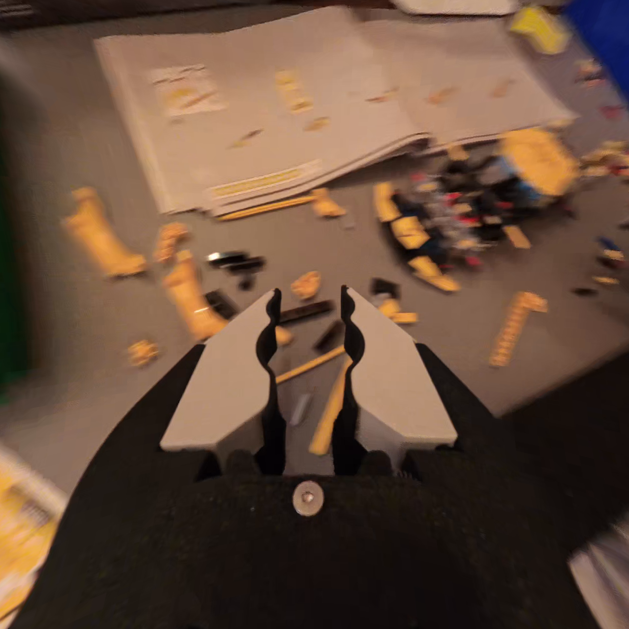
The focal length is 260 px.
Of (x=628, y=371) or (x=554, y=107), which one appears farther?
(x=554, y=107)

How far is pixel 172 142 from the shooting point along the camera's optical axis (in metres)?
0.231

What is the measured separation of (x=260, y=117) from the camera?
0.255 meters

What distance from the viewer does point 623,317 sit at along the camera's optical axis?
0.291 meters

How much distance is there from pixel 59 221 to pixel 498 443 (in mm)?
288

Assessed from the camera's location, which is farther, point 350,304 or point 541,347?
point 541,347

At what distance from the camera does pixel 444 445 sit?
0.206 ft

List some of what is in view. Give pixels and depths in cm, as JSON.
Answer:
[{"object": "black beam", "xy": [306, 311], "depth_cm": 21.1}]

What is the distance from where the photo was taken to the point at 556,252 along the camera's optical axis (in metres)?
0.297

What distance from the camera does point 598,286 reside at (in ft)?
0.971

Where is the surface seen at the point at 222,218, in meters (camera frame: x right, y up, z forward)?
(-0.077, 0.081, 0.222)

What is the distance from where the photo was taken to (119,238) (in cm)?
20.4

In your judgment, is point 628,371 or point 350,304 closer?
point 350,304

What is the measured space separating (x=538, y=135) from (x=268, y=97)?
0.838ft

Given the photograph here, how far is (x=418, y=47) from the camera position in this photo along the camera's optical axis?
0.336m

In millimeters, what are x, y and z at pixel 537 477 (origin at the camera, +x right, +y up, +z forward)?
(169, -124, 200)

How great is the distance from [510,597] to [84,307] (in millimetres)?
246

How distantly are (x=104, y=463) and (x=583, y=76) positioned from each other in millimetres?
703
